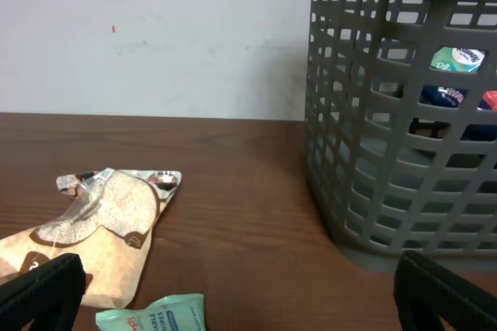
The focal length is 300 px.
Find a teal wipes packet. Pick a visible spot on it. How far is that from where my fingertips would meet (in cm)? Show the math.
Where the fingertips would meet: pixel (221, 272), depth ≈ 9.5 cm
Teal wipes packet: pixel (174, 313), depth ≈ 22.6 cm
Forward = object depth − fingertip depth = 22.6 − 9.5 = 13.1 cm
Right of the fingertips ≈ -3.7 cm
Down from the fingertips ≈ 7.8 cm
Distance = √(forward² + right² + down²) = √(13.1² + (-3.7)² + 7.8²) = 15.7 cm
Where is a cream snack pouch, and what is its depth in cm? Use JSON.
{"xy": [100, 230], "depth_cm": 31.0}
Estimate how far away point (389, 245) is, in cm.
26.5
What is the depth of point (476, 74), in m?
0.17
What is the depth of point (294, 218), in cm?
36.7
